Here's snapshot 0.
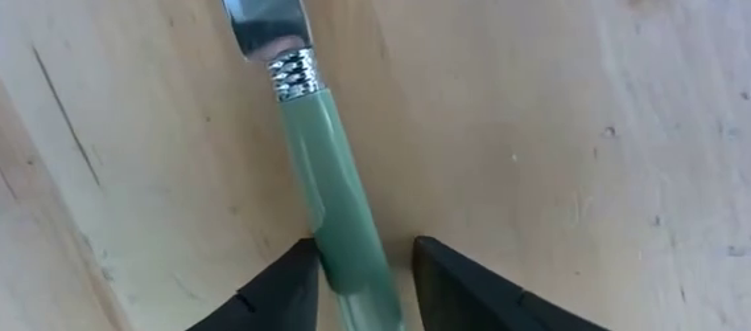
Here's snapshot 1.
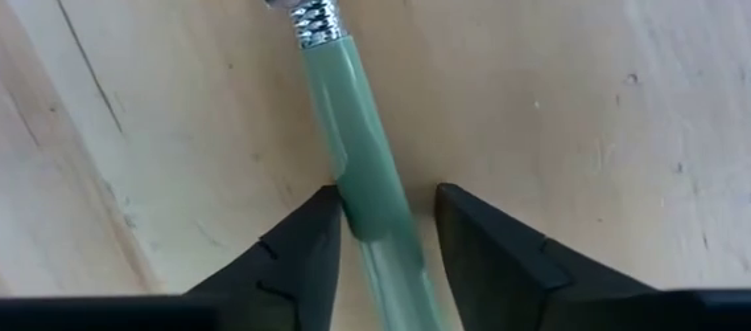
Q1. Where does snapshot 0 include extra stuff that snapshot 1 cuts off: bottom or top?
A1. Top.

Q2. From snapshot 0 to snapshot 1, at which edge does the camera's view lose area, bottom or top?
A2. Top.

